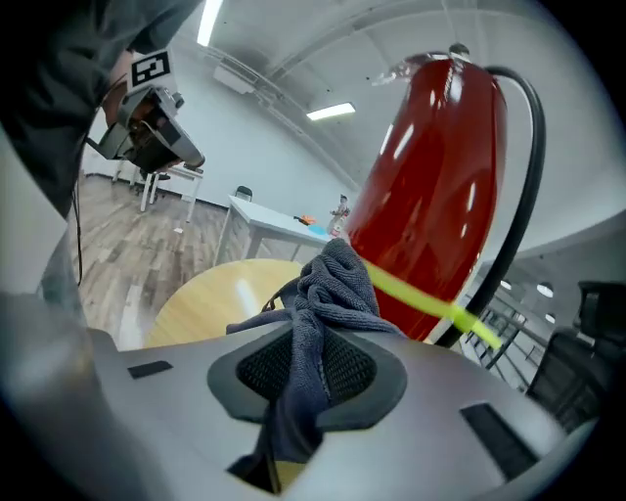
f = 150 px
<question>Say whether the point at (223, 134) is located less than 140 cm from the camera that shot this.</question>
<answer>Nope</answer>
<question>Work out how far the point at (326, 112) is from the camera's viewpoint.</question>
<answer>226 cm</answer>
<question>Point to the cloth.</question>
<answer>(324, 294)</answer>
